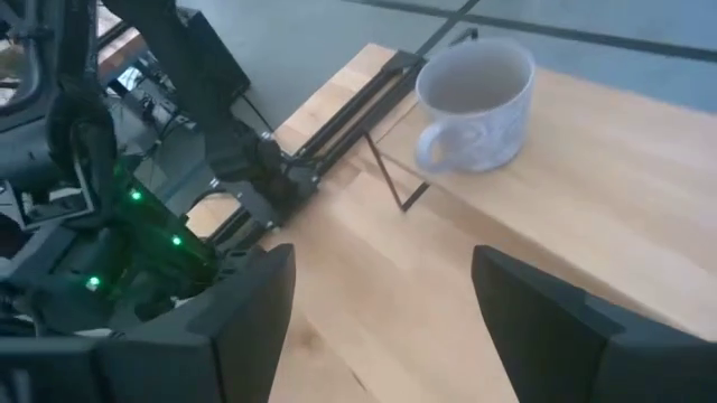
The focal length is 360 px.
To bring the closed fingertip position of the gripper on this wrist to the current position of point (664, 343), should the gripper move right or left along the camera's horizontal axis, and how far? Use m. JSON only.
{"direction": "right", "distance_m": 0.038}

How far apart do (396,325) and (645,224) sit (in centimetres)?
28.2

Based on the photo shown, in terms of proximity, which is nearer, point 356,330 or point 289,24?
point 356,330

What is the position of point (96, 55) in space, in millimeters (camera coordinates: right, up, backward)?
(-213, 121, -293)

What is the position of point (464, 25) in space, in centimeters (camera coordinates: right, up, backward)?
(60.5, 100.0, -201.8)

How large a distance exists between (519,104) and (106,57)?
1775 mm

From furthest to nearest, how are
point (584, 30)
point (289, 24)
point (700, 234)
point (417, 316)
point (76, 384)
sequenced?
point (289, 24) > point (584, 30) > point (417, 316) > point (700, 234) > point (76, 384)

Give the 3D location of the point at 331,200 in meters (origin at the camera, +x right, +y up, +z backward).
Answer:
(-0.044, 0.003, -0.612)

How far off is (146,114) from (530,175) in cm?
274.1

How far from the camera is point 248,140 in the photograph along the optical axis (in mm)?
518

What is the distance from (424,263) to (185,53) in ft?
1.328

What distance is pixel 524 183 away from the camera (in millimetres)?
350

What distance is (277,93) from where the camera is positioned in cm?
228.5

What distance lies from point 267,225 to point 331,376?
26.4 cm

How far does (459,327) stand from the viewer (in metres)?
0.427

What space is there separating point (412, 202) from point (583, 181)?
253 mm

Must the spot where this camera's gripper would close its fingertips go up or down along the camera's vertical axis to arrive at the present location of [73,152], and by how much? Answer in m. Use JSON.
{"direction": "up", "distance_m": 0.054}

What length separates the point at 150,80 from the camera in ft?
7.856

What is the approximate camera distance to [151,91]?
2437mm

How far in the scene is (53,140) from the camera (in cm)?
23.9

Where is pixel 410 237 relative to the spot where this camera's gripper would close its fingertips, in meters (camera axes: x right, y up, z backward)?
(0.066, -0.032, -0.407)

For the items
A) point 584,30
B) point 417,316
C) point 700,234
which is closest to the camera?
point 700,234

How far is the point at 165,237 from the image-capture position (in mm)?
323

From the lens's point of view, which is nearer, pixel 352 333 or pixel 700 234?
pixel 700 234

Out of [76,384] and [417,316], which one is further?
[417,316]

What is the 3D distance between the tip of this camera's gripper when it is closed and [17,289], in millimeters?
263

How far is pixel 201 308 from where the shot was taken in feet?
0.208
